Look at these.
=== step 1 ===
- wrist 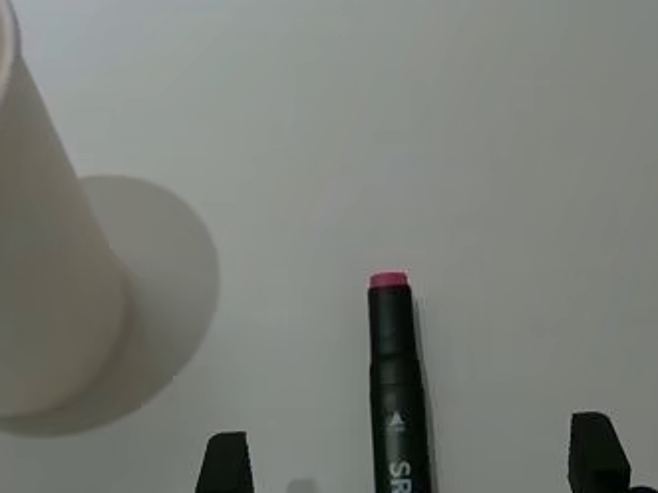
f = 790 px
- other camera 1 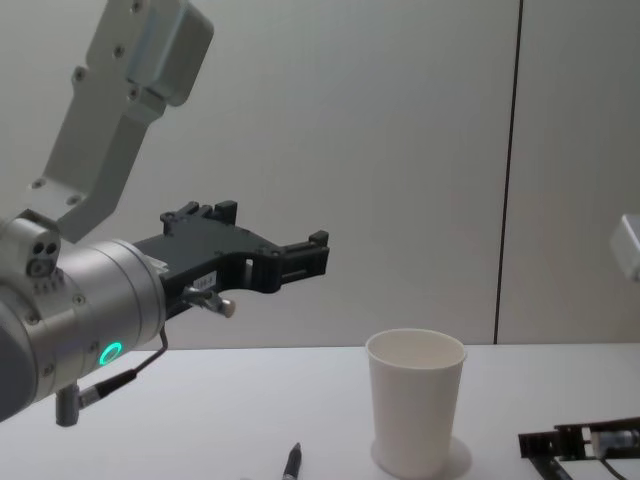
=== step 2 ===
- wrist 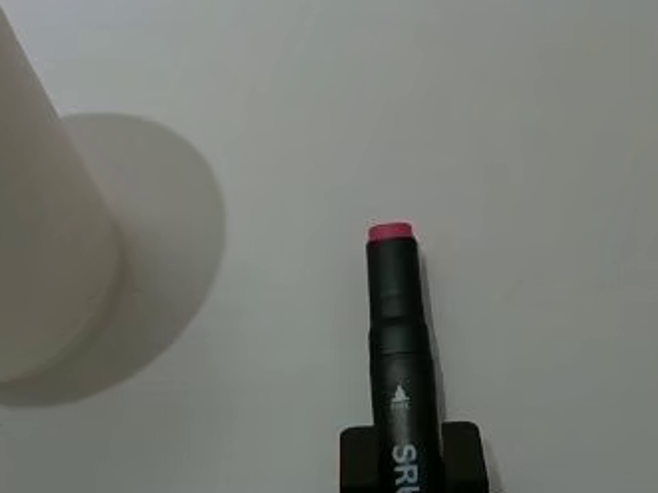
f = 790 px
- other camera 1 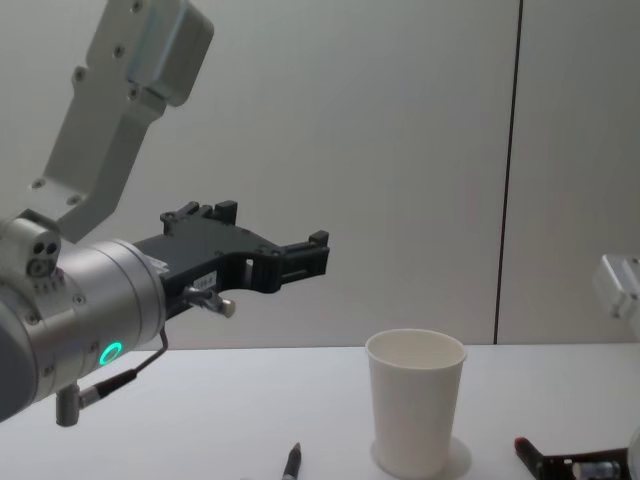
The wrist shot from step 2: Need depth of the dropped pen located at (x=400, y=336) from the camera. Approximately 17.6 centimetres
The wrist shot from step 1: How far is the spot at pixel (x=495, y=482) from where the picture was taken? Approximately 22.4 centimetres
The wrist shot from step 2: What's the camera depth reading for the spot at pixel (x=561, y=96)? Approximately 23.4 centimetres
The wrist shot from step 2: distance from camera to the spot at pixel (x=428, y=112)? Approximately 23.9 centimetres
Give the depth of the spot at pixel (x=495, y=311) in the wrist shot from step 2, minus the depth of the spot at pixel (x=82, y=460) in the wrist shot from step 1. -3.4 centimetres
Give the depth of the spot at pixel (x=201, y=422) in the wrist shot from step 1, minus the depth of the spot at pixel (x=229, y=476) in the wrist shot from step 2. 4.1 centimetres
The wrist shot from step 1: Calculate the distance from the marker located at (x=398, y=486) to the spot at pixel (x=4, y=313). Approximately 10.9 centimetres
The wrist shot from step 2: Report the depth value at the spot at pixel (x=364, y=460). Approximately 16.2 centimetres
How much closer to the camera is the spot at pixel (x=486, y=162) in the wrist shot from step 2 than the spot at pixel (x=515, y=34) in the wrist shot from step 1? 7.2 centimetres
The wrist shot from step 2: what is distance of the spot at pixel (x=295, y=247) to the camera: Approximately 22.6 centimetres
